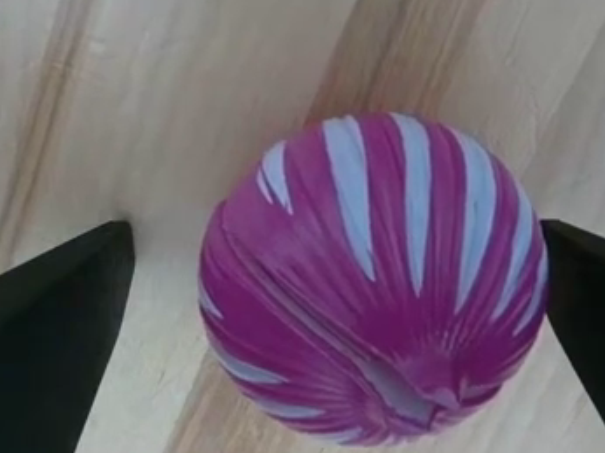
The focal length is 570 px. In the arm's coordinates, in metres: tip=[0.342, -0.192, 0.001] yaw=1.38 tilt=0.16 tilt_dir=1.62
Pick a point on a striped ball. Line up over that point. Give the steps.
Striped ball: pixel (371, 277)
Going straight down, the gripper lands at: (336, 251)
Offset right in the image ~ -0.003 m
Offset up in the image ~ 0.012 m (as if seen from straight overhead; perspective puts the point's pixel below the landing spot)
Image right, in the arm's axes = (cos(yaw), sin(yaw)) = (cos(1.38), sin(1.38)) = (0.190, 0.982)
Image up, in the arm's axes = (-sin(yaw), cos(yaw)) = (-0.982, 0.190)
Move = offset right * image right + offset up * image up = -0.003 * (0.190, 0.982) + 0.012 * (-0.982, 0.190) = (-0.012, -0.001) m
Goal = tip + move = (0.342, -0.192) + (-0.012, -0.001) = (0.330, -0.193) m
Length of the move = sqrt((-0.012)**2 + (-0.001)**2) = 0.012 m
Lined up to begin with (within 0.02 m)? 0.012 < 0.02, so yes
